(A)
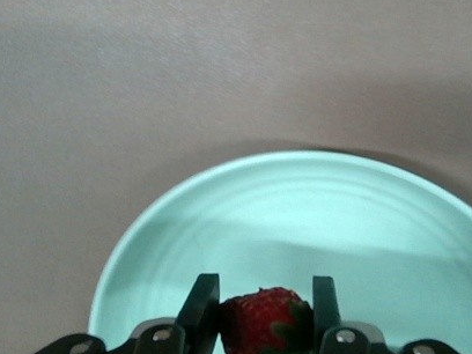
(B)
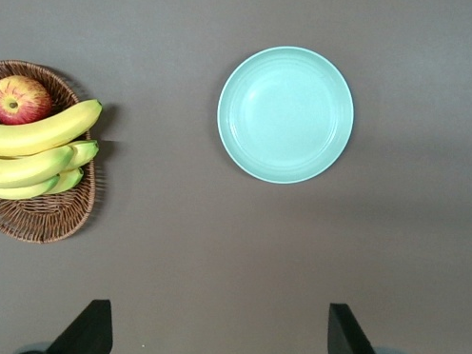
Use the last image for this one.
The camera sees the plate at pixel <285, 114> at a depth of fifty-six centimetres.
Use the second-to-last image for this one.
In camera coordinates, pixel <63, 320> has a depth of twenty-five centimetres.
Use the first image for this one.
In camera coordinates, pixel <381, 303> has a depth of twenty centimetres.
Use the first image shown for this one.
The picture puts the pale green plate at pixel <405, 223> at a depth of eighteen centimetres.
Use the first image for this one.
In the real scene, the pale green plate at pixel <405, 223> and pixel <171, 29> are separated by thirteen centimetres, point to point.
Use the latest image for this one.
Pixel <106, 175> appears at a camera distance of sixty centimetres.
